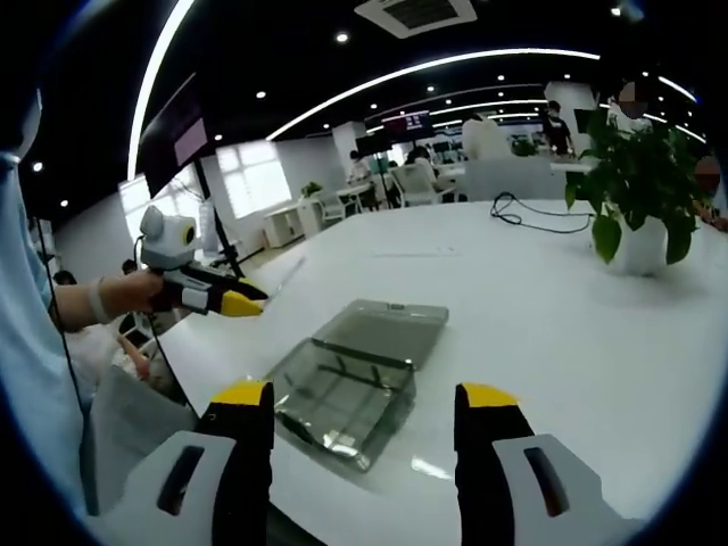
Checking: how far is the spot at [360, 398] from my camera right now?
260 millimeters.
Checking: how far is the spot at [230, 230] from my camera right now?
4394 millimeters.
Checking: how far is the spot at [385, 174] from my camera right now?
3838 millimeters.
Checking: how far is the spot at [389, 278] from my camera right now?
528 millimeters.
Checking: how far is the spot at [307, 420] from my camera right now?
244 millimeters.
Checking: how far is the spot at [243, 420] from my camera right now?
69 millimeters.
